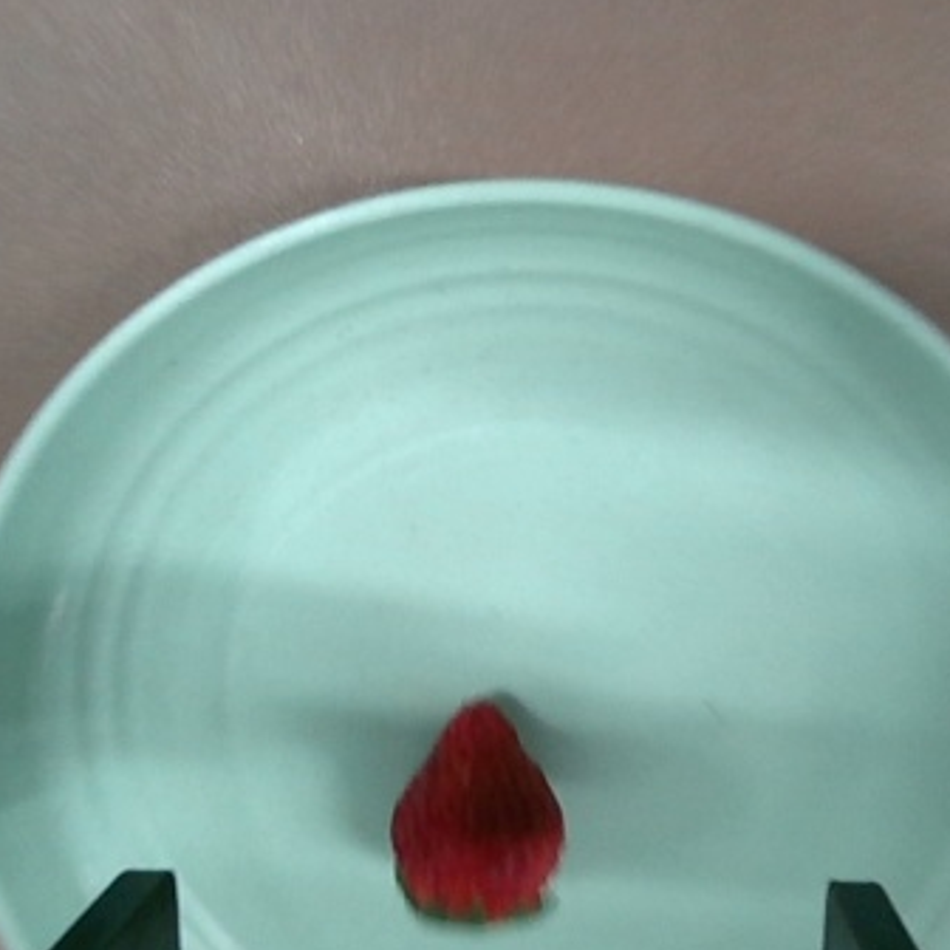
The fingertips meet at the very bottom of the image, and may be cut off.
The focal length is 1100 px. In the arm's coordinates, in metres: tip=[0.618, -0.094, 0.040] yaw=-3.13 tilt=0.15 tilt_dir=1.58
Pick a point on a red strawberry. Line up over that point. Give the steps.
Red strawberry: at (479, 818)
Where the gripper would land: (510, 861)
Offset right in the image ≈ -0.005 m
Offset up in the image ≈ 0.006 m
Image right, in the arm's axes = (cos(yaw), sin(yaw)) = (cos(-3.13), sin(-3.13)) = (-1.000, -0.012)
Image up, in the arm's axes = (-sin(yaw), cos(yaw)) = (0.012, -1.000)
Move = offset right · image right + offset up · image up = -0.005 · (-1.000, -0.012) + 0.006 · (0.012, -1.000) = (0.005, -0.006) m
New position = tip + move = (0.618, -0.094) + (0.005, -0.006) = (0.623, -0.100) m
Distance to move = √(0.005² + (-0.006)²) = 0.008 m
Lined up before the move (within 0.02 m)? 0.008 < 0.02, so yes
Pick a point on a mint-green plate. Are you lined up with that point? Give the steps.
Mint-green plate: at (597, 456)
Where the gripper would land: (510, 861)
Offset right in the image ≈ 0.017 m
Offset up in the image ≈ 0.065 m
Image right, in the arm's axes = (cos(yaw), sin(yaw)) = (cos(-3.13), sin(-3.13)) = (-1.000, -0.012)
Image up, in the arm's axes = (-sin(yaw), cos(yaw)) = (0.012, -1.000)
Move = offset right · image right + offset up · image up = 0.017 · (-1.000, -0.012) + 0.065 · (0.012, -1.000) = (-0.016, -0.065) m
New position = tip + move = (0.618, -0.094) + (-0.016, -0.065) = (0.602, -0.159) m
Distance to move = √((-0.016)² + (-0.065)²) = 0.067 m
Lined up (within 0.02 m)? 0.067 ≥ 0.02, so no
